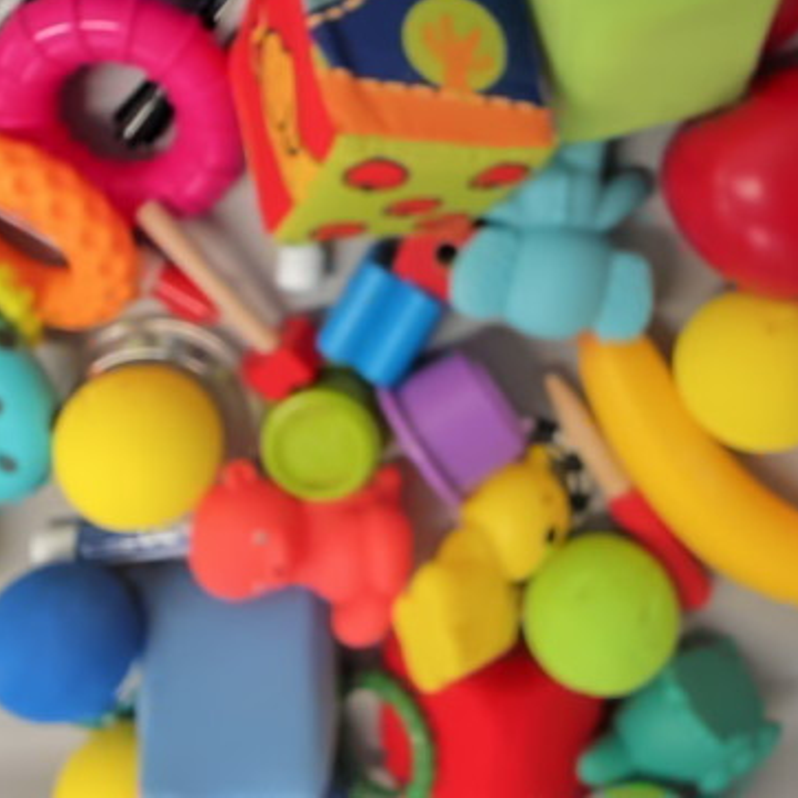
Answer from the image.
Would you mind estimating how wide the green ball at pixel (602,605) is in cm? roughly 5.9cm
